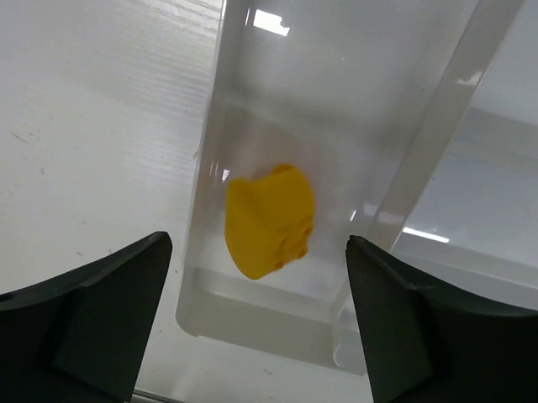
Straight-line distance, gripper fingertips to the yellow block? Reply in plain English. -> The fingertips are 2.7cm from the yellow block.
